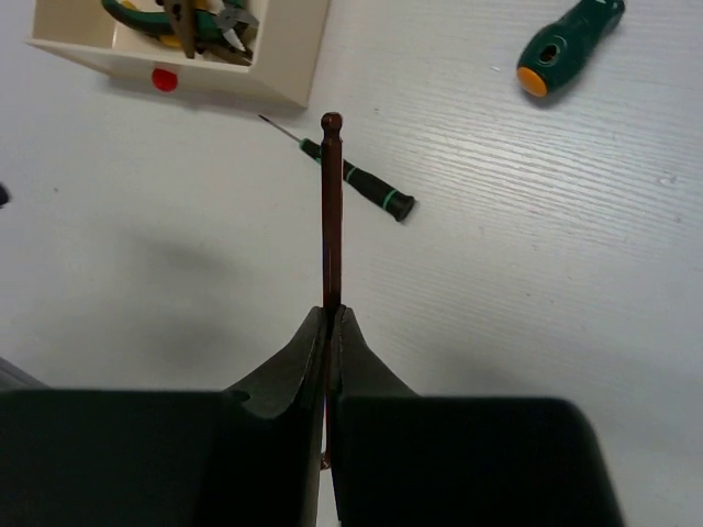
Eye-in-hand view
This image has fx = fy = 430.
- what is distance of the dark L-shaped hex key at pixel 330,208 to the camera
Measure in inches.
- Around 5.1 in.
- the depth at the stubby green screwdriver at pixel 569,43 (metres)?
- Around 0.231 m.
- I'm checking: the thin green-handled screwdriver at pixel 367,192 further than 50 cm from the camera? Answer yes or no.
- No.
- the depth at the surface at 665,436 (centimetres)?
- Around 24.7 cm.
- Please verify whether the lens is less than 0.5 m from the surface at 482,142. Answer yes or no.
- Yes.
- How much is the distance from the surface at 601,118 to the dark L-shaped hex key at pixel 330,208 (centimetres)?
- Around 21.2 cm.
